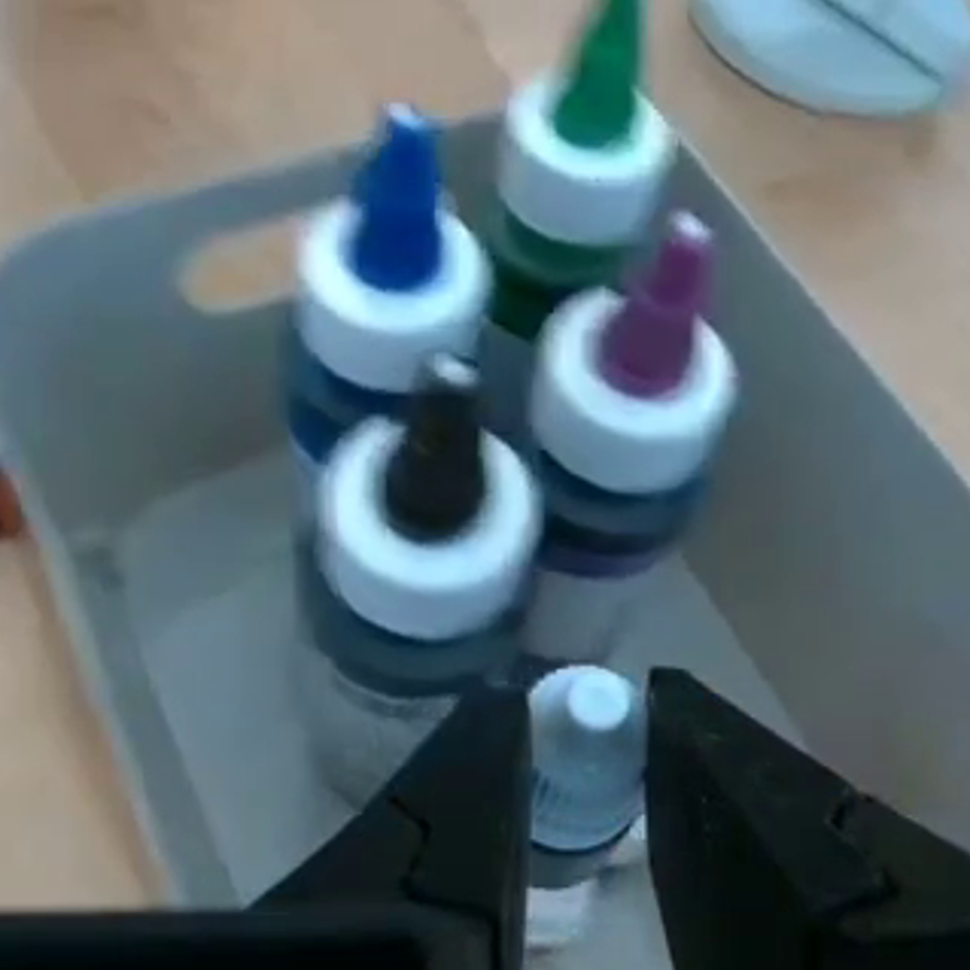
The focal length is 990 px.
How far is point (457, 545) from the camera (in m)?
0.128
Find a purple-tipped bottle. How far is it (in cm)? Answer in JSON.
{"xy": [637, 387], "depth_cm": 13.8}
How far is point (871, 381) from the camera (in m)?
0.176
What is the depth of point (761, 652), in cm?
22.8
